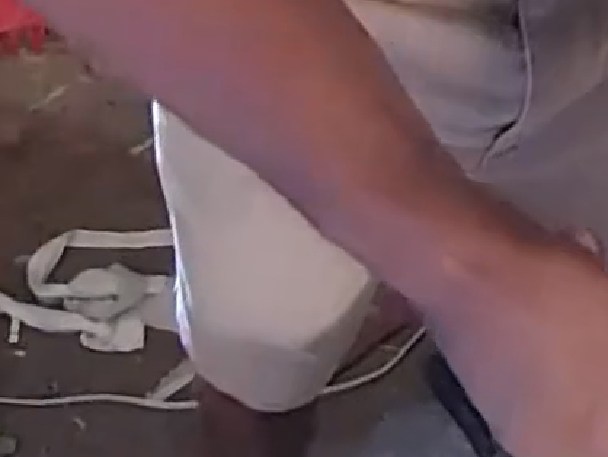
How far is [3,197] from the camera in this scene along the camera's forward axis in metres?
1.447

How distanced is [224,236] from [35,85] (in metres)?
1.081

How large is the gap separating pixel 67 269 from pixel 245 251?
746mm

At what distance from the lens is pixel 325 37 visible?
32.2cm

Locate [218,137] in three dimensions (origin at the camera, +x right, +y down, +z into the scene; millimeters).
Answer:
(-29, -31, 318)

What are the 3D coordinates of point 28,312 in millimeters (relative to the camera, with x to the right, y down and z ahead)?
(-351, 107, 1170)

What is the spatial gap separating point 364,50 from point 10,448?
0.872m

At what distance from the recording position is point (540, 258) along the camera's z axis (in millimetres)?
302

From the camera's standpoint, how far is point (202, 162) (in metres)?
0.526

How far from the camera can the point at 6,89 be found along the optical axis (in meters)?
1.483

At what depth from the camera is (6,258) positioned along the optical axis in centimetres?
143.4

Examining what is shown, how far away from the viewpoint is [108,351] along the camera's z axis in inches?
45.95

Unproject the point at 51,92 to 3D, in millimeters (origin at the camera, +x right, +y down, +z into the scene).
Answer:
(-415, -224, 1514)

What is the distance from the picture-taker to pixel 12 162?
1.469 m

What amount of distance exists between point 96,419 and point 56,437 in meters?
0.052

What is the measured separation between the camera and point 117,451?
1081mm
